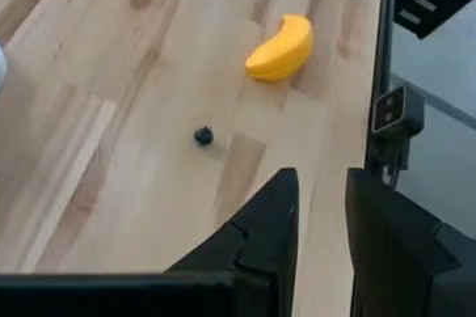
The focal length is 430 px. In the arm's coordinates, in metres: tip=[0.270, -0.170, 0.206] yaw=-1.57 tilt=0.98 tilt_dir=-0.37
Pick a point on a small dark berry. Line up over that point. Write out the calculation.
Small dark berry: pixel (206, 134)
Spot straight below the gripper: (147, 299)
Offset right in the image: about 0.024 m
Offset up in the image: about 0.124 m
Image right, in the arm's axes = (cos(yaw), sin(yaw)) = (cos(-1.57), sin(-1.57)) = (0.001, -1.000)
Image up, in the arm's axes = (-sin(yaw), cos(yaw)) = (1.000, 0.001)
Move = offset right * image right + offset up * image up = 0.024 * (0.001, -1.000) + 0.124 * (1.000, 0.001) = (0.124, -0.024) m
Goal = tip + move = (0.270, -0.170) + (0.124, -0.024) = (0.394, -0.194) m
Length of the move = sqrt(0.124^2 + (-0.024)^2) = 0.126 m
Already lined up (within 0.02 m)? 0.126 >= 0.02, so no
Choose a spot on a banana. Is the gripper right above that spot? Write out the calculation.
Banana: pixel (281, 50)
Spot straight below the gripper: (147, 299)
Offset right in the image: about 0.079 m
Offset up in the image: about 0.214 m
Image right, in the arm's axes = (cos(yaw), sin(yaw)) = (cos(-1.57), sin(-1.57)) = (0.001, -1.000)
Image up, in the arm's axes = (-sin(yaw), cos(yaw)) = (1.000, 0.001)
Move = offset right * image right + offset up * image up = 0.079 * (0.001, -1.000) + 0.214 * (1.000, 0.001) = (0.214, -0.079) m
Goal = tip + move = (0.270, -0.170) + (0.214, -0.079) = (0.484, -0.249) m
Length of the move = sqrt(0.214^2 + (-0.079)^2) = 0.228 m
Lined up (within 0.02 m)? 0.228 >= 0.02, so no
